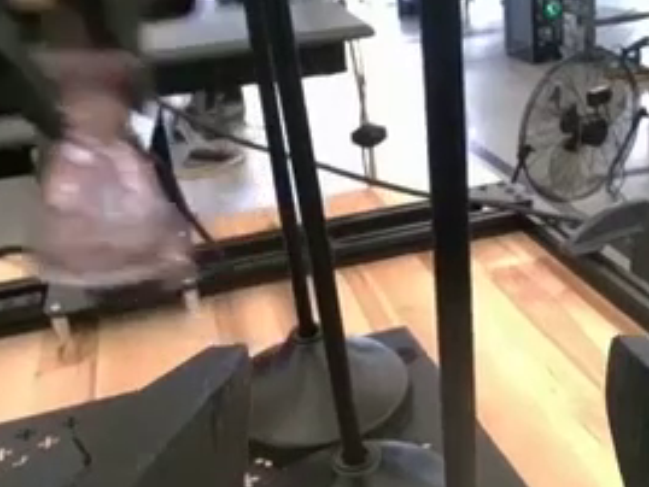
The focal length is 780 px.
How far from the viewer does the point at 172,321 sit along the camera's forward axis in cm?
65.7

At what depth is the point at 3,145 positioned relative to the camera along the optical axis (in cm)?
104.3

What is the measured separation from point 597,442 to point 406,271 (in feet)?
0.89

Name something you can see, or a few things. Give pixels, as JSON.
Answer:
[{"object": "black stems", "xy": [442, 160]}]

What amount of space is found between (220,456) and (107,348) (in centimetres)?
57.0

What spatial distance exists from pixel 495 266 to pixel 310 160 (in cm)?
52.6

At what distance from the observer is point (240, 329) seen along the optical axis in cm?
63.4

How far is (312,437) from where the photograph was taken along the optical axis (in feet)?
0.84

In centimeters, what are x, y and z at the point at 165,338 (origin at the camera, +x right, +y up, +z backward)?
(-12.6, -7.6, -63.3)

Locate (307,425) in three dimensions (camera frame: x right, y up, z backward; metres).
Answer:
(-0.005, -0.060, -0.260)

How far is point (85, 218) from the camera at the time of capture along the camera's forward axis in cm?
33.0

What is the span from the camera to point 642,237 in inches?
25.61

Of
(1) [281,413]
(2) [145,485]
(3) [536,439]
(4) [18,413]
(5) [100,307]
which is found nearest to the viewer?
(2) [145,485]

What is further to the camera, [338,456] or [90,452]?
[338,456]

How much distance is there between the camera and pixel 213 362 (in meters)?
0.10

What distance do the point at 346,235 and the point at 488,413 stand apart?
30.5 centimetres

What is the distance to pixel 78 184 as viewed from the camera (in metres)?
0.33

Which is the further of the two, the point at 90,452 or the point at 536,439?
the point at 536,439
